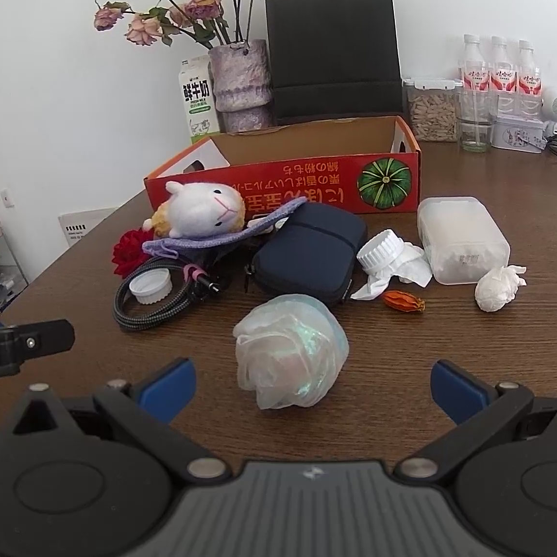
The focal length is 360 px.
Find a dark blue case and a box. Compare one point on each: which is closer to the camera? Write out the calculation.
Dark blue case: at (309, 257), depth ≈ 27.6 cm
Box: at (358, 165), depth ≈ 37.0 cm
Comparison: 27.6 < 37.0
Answer: dark blue case
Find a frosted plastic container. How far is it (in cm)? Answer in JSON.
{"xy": [463, 242], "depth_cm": 26.3}
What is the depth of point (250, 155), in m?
0.565
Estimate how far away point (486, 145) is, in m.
0.586
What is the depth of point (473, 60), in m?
0.590
